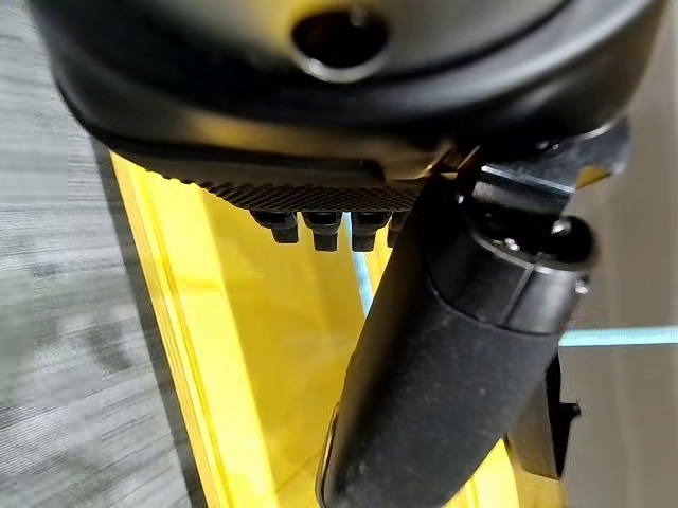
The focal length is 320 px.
From where this photo was taken, how far away is point [513, 284]?
=> 61mm
So how far away from us is point [101, 267] in this picture?
=> 530mm
Point [515, 312] is how far from the camera?
=> 63mm
How much distance separates the camera from point [278, 461]?
=> 526mm
how far away is point [407, 34] from the camera in this shot
=> 44mm
Tell me the distance from the camera to point [204, 304].
=> 463mm
What depth does the camera see point [11, 75] at?
=> 465mm
